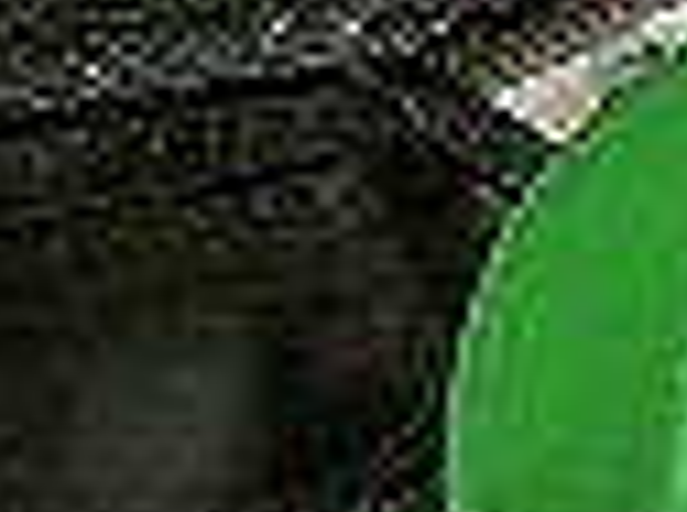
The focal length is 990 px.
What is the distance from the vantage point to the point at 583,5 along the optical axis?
72.9 centimetres

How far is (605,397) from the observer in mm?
112

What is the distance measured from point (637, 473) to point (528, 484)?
0.019 meters

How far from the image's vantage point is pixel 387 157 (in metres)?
0.750

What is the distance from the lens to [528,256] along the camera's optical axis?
13.4cm

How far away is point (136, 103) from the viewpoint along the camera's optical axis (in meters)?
0.692

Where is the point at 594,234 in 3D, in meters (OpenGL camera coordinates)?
(0.031, 0.003, -0.122)

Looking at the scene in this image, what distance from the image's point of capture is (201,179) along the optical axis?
0.667m

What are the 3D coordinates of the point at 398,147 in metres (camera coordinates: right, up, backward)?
(0.042, 0.085, -0.761)

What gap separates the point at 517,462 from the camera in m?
0.124

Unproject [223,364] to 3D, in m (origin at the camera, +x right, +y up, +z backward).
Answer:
(-0.066, -0.059, -0.552)

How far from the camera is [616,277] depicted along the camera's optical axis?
0.115 metres

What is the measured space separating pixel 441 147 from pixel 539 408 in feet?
2.187

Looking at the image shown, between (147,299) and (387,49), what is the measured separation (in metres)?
0.332

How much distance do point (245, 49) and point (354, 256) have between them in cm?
19.8

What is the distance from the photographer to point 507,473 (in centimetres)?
12.6
